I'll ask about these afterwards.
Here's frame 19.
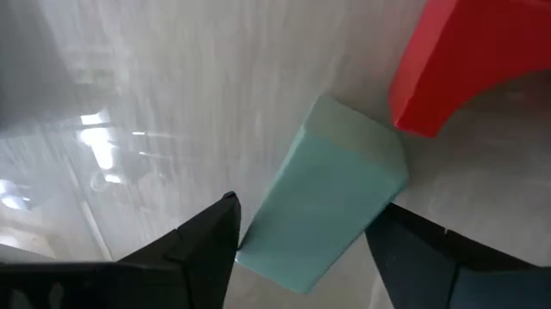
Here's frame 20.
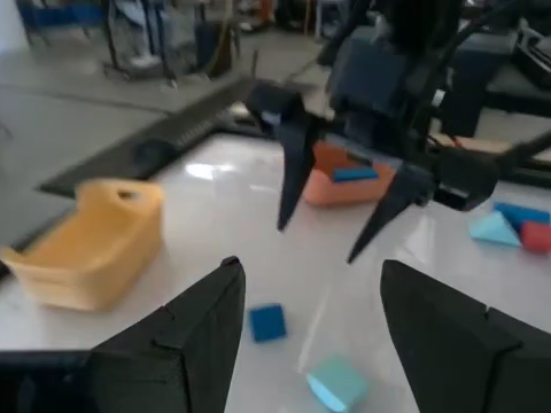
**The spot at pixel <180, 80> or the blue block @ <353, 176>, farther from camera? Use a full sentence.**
Looking at the spot at pixel <180, 80> and the blue block @ <353, 176>, the one further back is the spot at pixel <180, 80>.

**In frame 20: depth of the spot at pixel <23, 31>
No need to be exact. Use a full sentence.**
The spot at pixel <23, 31> appears at a camera distance of 4819 mm.

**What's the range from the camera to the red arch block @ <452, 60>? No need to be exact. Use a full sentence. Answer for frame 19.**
The distance from the camera to the red arch block @ <452, 60> is 53 mm.

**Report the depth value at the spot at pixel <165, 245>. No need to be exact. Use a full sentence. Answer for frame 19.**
The spot at pixel <165, 245> is at a depth of 65 mm.

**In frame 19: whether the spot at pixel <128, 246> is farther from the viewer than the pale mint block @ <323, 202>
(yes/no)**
yes

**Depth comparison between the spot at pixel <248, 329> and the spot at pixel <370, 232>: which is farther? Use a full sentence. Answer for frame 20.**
Looking at the spot at pixel <248, 329> and the spot at pixel <370, 232>, the one further back is the spot at pixel <248, 329>.

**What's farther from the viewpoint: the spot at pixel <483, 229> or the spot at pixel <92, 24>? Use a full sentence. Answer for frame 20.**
For the spot at pixel <483, 229> versus the spot at pixel <92, 24>, the deeper object is the spot at pixel <92, 24>.

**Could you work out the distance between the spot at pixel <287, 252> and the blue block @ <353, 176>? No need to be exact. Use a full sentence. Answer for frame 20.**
In the real scene, the spot at pixel <287, 252> and the blue block @ <353, 176> are separated by 162 mm, point to point.

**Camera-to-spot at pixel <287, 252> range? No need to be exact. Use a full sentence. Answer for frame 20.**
The depth of the spot at pixel <287, 252> is 436 mm.

